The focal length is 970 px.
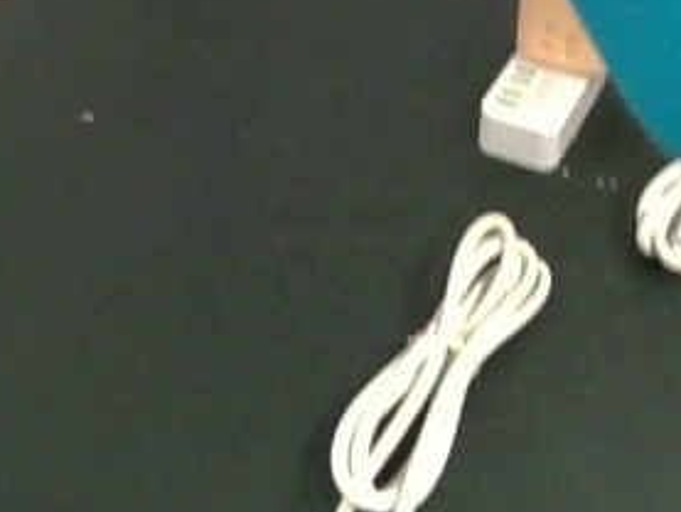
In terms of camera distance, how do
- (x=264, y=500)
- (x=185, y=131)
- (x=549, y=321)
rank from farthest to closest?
(x=185, y=131), (x=549, y=321), (x=264, y=500)

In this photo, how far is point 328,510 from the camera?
1.474 feet

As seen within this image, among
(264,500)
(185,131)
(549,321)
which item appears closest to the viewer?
(264,500)

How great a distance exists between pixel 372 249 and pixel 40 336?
188 millimetres

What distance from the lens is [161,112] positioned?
633 mm

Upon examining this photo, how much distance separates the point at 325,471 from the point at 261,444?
0.111 feet

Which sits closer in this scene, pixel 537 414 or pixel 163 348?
pixel 537 414

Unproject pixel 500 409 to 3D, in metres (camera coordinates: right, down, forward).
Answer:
(0.075, 0.071, 0.478)

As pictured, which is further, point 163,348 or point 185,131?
point 185,131

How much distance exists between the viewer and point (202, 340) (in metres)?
0.512

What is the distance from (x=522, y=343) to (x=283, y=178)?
17.6cm

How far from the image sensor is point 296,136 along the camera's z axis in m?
0.610

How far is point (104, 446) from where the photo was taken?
1.560 ft

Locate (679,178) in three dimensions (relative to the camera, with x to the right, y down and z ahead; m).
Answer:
(0.180, -0.043, 0.532)

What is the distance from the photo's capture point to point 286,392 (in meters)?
0.490

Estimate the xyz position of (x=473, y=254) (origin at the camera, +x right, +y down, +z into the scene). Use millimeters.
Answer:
(66, -2, 498)

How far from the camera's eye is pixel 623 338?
1.642 feet

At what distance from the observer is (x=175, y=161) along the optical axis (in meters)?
0.601

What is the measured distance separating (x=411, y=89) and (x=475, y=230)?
6.65 inches

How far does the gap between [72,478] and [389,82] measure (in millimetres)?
322

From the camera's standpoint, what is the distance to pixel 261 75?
0.651 m

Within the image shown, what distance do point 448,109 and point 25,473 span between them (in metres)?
0.331

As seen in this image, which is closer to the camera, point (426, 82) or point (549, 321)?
point (549, 321)
